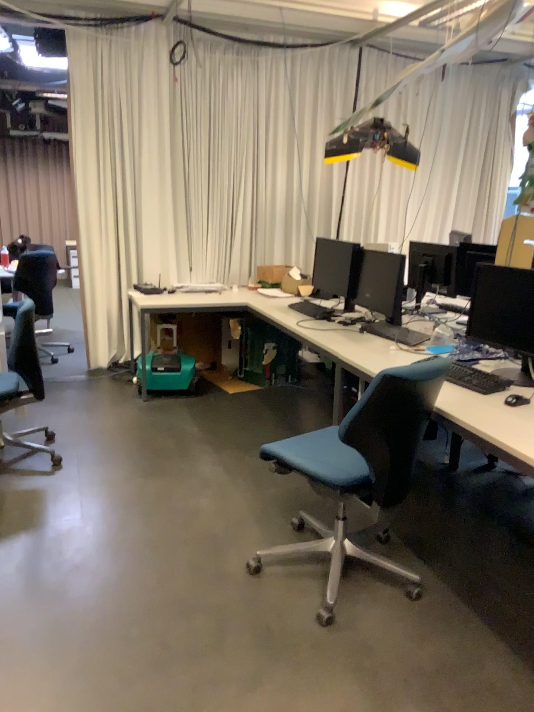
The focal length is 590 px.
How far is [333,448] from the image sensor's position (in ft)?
8.03

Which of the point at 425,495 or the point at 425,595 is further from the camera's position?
the point at 425,495

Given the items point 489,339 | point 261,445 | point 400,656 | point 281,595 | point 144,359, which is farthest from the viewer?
point 144,359

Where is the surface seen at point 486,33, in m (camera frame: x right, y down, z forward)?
(1.33, -1.96, 3.59)

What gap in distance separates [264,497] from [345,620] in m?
0.96

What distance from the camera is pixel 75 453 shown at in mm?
3416

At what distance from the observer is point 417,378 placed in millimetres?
1943

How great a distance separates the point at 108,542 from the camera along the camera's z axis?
101 inches

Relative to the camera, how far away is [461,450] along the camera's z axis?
3504 mm

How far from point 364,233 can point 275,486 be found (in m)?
2.65

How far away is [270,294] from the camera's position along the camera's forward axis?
4719mm

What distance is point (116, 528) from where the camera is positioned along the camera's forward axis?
266cm

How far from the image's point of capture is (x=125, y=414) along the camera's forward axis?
4074mm

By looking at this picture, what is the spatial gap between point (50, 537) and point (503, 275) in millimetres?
2318

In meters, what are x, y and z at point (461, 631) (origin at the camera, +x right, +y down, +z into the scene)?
(0.69, 0.99, 2.09)

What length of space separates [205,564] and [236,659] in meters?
0.54

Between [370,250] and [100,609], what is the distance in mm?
2604

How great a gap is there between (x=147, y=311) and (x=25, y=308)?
1613 millimetres

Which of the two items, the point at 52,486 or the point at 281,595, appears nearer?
the point at 281,595

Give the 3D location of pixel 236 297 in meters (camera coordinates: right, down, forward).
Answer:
(-0.24, -0.43, 4.54)

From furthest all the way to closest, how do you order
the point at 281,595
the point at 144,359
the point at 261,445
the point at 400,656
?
the point at 144,359
the point at 261,445
the point at 281,595
the point at 400,656

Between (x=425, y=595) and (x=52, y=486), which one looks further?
(x=52, y=486)

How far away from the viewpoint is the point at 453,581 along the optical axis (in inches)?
93.0
